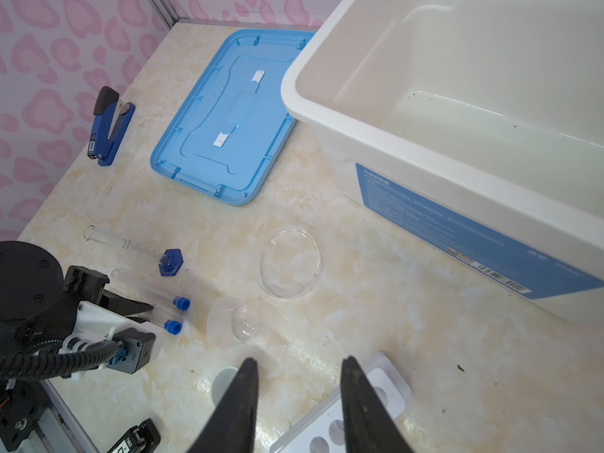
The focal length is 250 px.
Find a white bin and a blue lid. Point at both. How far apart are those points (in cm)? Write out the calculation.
White bin: at (481, 110), depth ≈ 33.0 cm
Blue lid: at (219, 147), depth ≈ 44.5 cm
Offset in the image plane ≈ 37.5 cm
Depth offset = 44.5 - 33.0 = 11.5 cm
Straight-line distance = sqrt(offset in the image plane^2 + depth offset^2) = sqrt(37.5^2 + 11.5^2) = 39.2 cm
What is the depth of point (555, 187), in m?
0.278
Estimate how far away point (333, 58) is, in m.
0.230
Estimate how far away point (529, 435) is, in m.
0.221
